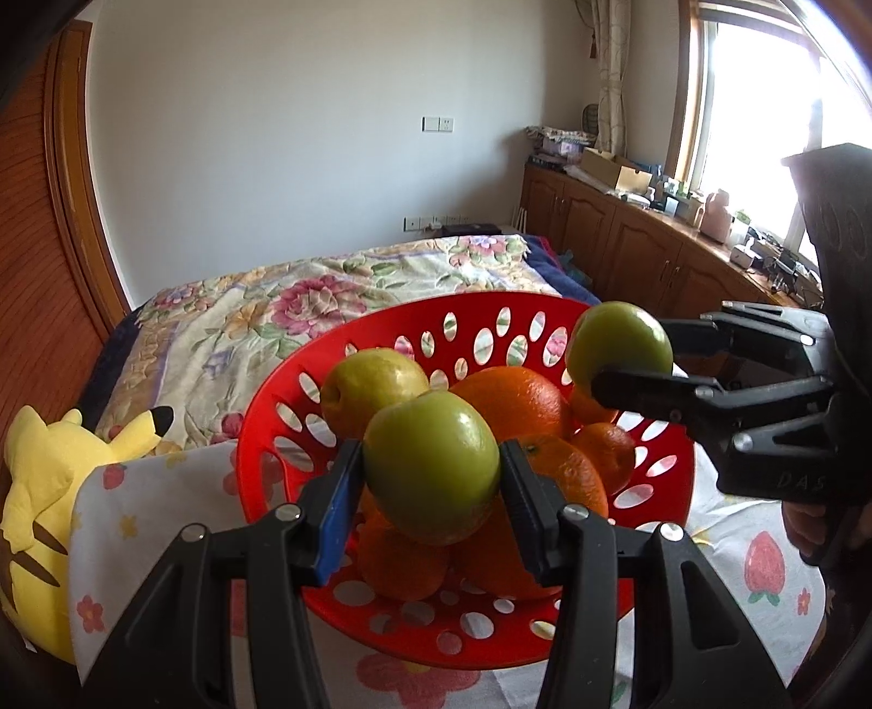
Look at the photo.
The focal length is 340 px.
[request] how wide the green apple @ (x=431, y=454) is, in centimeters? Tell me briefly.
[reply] Width-wise, the green apple @ (x=431, y=454) comes in at 4.3cm.
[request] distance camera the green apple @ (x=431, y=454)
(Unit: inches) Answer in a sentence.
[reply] The estimated depth of the green apple @ (x=431, y=454) from the camera is 3.7in.
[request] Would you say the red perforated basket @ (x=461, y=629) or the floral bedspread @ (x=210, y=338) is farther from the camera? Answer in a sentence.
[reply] Between the floral bedspread @ (x=210, y=338) and the red perforated basket @ (x=461, y=629), the one that lies farther from the camera is the floral bedspread.
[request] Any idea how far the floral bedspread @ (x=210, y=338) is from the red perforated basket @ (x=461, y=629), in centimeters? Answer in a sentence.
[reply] The Euclidean distance from the floral bedspread @ (x=210, y=338) to the red perforated basket @ (x=461, y=629) measures 88.0cm.
